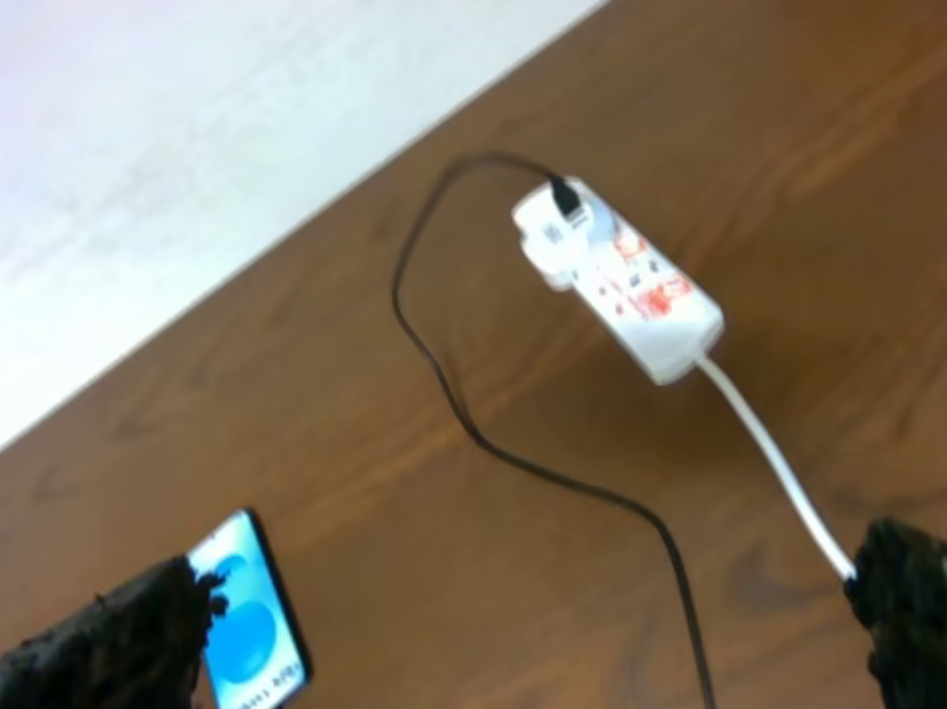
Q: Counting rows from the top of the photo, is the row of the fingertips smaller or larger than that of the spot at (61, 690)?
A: Smaller.
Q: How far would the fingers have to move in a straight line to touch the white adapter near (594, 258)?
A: 41.8 centimetres.
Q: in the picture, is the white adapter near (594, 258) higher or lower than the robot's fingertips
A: Higher.
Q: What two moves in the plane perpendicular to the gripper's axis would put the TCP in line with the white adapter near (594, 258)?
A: 6.4 centimetres right, 6.4 centimetres down.
